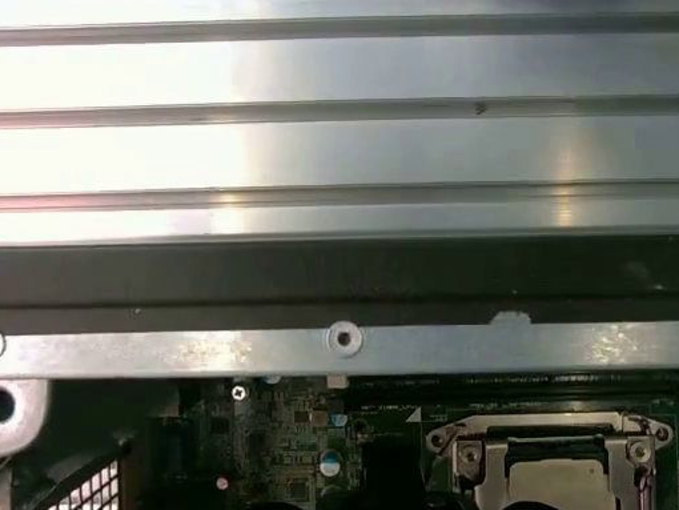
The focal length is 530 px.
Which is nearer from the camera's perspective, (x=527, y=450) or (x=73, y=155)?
(x=527, y=450)

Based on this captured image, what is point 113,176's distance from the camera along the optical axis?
0.821ft

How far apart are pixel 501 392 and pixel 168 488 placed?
0.141 meters

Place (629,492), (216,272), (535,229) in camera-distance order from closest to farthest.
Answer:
(216,272), (629,492), (535,229)

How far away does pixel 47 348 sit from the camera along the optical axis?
7.4cm

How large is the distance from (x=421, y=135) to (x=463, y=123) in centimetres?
2.1

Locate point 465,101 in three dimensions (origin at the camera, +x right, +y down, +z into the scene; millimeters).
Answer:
(60, -73, 250)

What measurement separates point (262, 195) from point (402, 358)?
0.187m

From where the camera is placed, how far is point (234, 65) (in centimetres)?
25.1

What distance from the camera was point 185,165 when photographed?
25.0 centimetres

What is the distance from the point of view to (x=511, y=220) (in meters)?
0.244

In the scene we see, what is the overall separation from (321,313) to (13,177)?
23.9cm

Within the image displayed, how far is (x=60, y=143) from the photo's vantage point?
0.252 meters

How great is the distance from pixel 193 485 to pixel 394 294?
18.2 centimetres

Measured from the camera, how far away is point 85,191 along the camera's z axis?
0.820 feet

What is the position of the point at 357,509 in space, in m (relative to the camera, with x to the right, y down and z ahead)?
(0.004, 0.055, 0.112)

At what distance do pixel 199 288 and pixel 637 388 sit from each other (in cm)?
20.7

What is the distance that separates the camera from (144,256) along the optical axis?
0.073 metres

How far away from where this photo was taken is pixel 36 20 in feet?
0.835

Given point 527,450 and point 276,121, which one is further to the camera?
point 276,121

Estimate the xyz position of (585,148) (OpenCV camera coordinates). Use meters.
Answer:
(0.116, -0.050, 0.246)

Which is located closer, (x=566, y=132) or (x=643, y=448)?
(x=643, y=448)

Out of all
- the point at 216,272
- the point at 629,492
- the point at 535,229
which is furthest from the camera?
the point at 535,229
